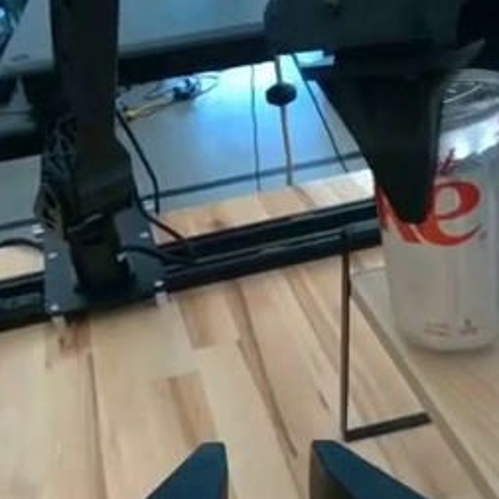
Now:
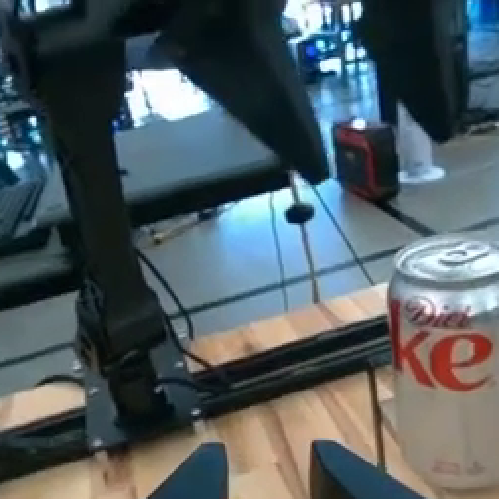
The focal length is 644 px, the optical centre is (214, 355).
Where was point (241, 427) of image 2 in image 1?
[204, 303]
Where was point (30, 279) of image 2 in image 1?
out of view
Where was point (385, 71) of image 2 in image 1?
out of view
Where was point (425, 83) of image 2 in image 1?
out of view
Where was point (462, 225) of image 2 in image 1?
hidden
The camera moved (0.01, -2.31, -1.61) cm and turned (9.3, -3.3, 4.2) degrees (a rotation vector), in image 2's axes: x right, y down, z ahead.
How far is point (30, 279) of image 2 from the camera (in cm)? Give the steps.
In image 1: out of view, so can't triangulate
Estimated depth ≈ 105.8 cm
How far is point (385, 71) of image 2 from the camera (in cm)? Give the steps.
In image 1: out of view, so can't triangulate
Estimated depth ≈ 29.5 cm
